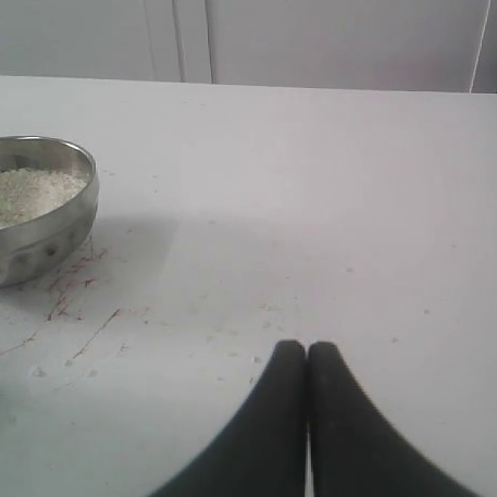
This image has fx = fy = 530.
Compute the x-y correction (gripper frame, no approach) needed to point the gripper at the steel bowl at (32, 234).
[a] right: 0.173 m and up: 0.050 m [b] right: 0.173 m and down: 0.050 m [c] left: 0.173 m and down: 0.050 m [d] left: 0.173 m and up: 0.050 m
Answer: c
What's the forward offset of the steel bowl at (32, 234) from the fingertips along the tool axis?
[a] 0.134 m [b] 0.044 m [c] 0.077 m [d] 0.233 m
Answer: d
